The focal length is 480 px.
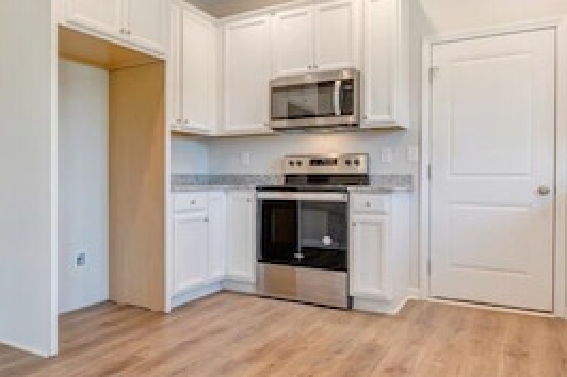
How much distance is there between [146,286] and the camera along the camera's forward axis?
354 centimetres

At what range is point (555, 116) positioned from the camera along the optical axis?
3629 millimetres

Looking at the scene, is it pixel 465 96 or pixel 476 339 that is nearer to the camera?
pixel 476 339

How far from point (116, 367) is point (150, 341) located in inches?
16.3

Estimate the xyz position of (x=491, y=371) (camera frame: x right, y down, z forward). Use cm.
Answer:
(102, 94, 265)

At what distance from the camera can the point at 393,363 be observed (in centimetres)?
270

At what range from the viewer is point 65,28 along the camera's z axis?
2592 millimetres

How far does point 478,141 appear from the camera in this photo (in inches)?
150

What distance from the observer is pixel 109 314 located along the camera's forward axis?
3.36 metres

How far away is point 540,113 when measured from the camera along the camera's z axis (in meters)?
3.67

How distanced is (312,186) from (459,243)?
1.18 metres

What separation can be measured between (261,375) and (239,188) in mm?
1864

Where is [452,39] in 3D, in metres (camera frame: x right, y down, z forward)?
(1.23, -1.14, 3.87)

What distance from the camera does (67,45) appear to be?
9.74ft

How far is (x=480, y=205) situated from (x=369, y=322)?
48.9 inches

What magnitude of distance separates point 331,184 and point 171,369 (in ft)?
7.12

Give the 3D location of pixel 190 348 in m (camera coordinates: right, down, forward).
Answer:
(-0.58, 0.94, 2.77)

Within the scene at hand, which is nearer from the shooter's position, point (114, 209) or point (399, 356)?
point (399, 356)

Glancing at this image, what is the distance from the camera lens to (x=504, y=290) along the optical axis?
148 inches

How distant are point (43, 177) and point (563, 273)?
11.3 ft

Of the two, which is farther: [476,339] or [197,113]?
[197,113]
